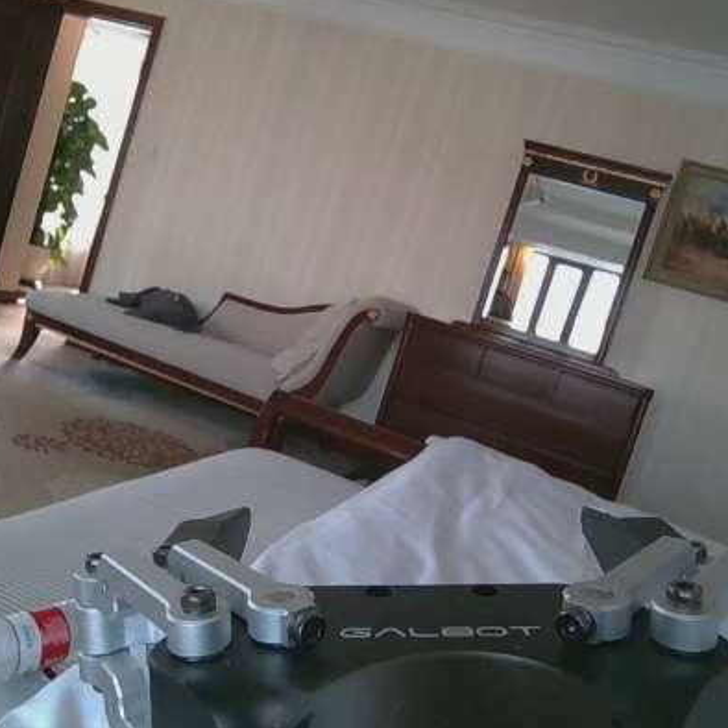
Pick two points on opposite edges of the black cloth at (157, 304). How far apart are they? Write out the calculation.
Physical span ≈ 46.2 cm
Edge pixels: (119, 293), (198, 317)
Span in the image = √((198 − 119)² + (317 − 293)²) = 83 px
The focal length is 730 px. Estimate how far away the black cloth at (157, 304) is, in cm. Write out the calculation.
Distance = focal length × physical span / span in the image = 730 × 46.2 / 83 = 406.3 cm
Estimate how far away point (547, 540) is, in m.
1.202
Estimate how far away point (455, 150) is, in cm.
378.5
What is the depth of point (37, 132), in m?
4.721
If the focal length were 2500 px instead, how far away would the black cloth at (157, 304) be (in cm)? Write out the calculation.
Distance = focal length × physical span / span in the image = 2500 × 46.2 / 83 = 1391.6 cm
